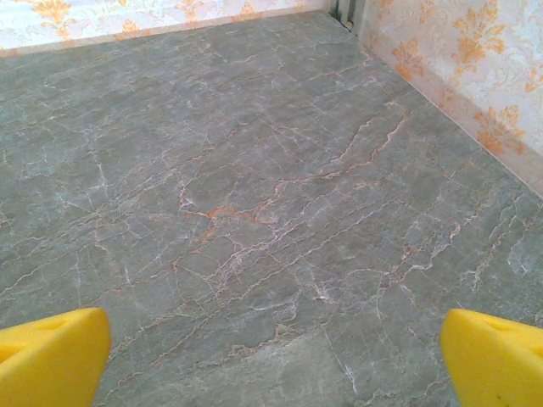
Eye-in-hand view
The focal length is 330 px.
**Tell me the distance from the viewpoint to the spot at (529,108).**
The depth is 27.8 cm.

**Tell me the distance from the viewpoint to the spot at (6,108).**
The depth is 27.2 cm.

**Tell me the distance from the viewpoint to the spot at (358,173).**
The depth is 23.2 cm.

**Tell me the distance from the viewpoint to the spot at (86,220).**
The depth is 20.2 cm.

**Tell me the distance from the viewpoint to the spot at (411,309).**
The depth is 17.1 cm.

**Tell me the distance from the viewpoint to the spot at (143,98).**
The depth is 28.4 cm.

